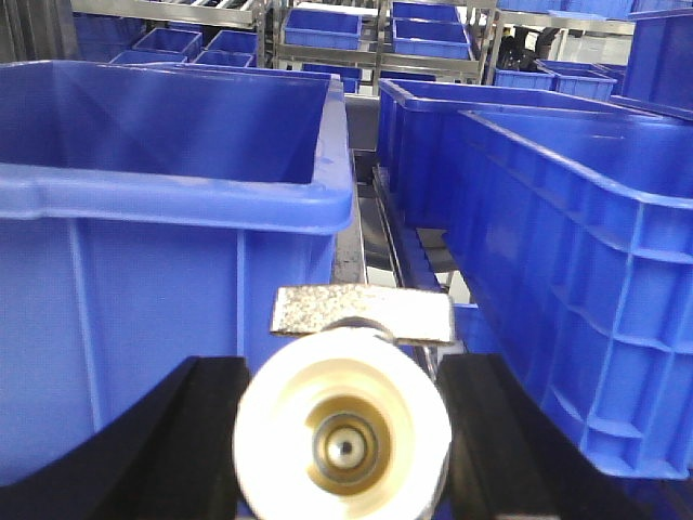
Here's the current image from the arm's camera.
Depth reading at the valve located at (341, 421)?
Answer:
About 92 mm from the camera.
The spot at (231, 276) is how far from the camera?
Answer:
228 mm.
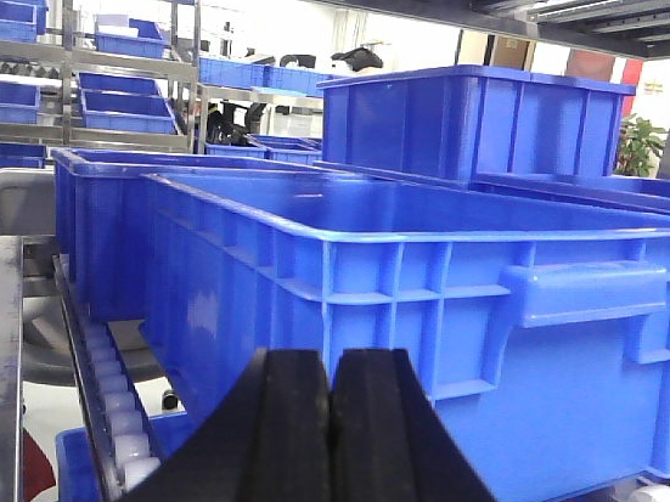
Depth reading at the large blue shelf box located at (431, 257)?
Answer:
About 289 mm from the camera.
The spot at (114, 452) is how far from the camera?
Answer:
378 mm.
